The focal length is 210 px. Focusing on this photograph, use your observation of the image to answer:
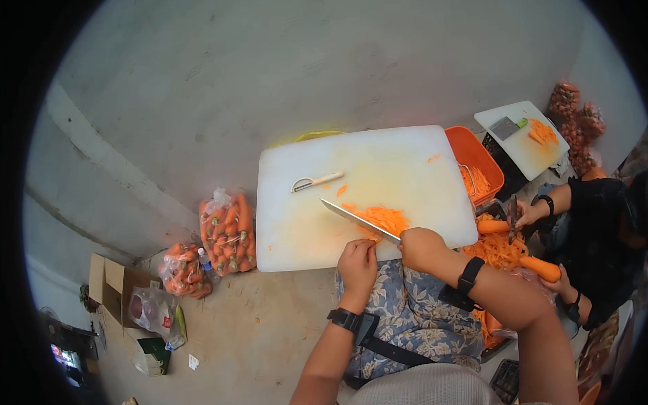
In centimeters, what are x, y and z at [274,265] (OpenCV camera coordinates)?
(-12.3, 15.1, 48.3)

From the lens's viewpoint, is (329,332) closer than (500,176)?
Yes

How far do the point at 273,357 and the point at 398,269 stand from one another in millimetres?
735

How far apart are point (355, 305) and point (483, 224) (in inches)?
21.18

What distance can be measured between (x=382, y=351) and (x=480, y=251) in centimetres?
48.4

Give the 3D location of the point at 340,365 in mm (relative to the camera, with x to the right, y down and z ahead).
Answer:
(23, 308, 309)

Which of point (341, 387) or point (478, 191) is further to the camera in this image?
point (478, 191)

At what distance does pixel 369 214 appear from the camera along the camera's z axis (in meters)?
0.47

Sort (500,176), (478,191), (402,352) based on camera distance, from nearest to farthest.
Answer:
(402,352) → (500,176) → (478,191)

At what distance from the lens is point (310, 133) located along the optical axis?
2.532 feet

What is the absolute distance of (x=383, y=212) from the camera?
1.513 ft

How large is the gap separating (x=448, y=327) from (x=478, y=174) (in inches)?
24.08

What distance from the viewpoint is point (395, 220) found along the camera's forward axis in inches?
17.61

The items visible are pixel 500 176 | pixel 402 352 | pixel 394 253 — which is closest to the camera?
pixel 402 352

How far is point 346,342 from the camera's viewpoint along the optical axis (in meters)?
0.33

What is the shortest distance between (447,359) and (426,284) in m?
0.19

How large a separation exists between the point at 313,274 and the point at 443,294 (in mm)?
658

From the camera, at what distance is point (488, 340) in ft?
1.34

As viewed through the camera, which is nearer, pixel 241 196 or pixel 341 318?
pixel 341 318

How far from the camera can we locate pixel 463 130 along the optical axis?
2.185 feet

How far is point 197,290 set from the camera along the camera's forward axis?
0.79 metres

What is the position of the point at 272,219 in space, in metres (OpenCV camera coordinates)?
(-0.130, 0.042, 0.522)

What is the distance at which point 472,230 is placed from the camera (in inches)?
16.24
